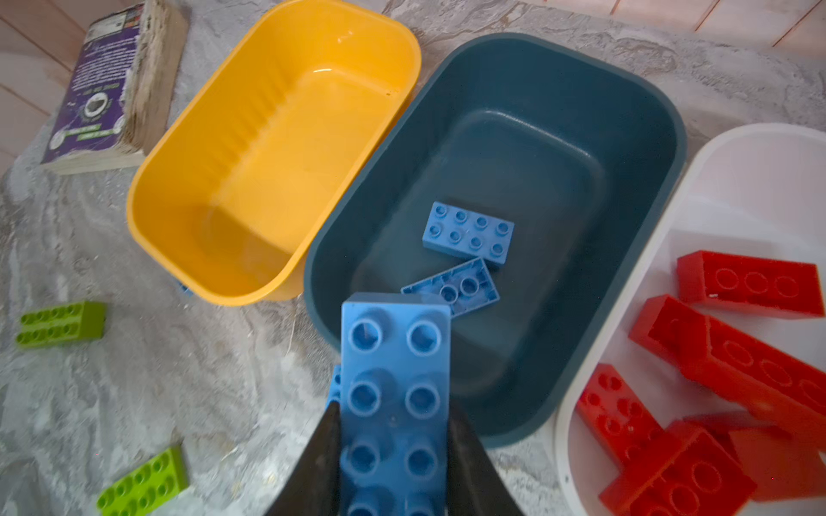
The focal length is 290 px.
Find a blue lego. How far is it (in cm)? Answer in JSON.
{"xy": [394, 327], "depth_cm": 8.2}
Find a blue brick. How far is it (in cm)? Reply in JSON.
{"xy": [463, 233], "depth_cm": 22.1}
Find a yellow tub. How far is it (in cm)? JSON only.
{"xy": [245, 176], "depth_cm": 29.1}
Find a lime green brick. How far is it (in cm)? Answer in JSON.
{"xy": [67, 323], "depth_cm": 25.5}
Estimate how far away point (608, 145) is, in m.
0.220
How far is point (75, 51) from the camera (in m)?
0.423
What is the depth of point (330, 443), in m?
0.075
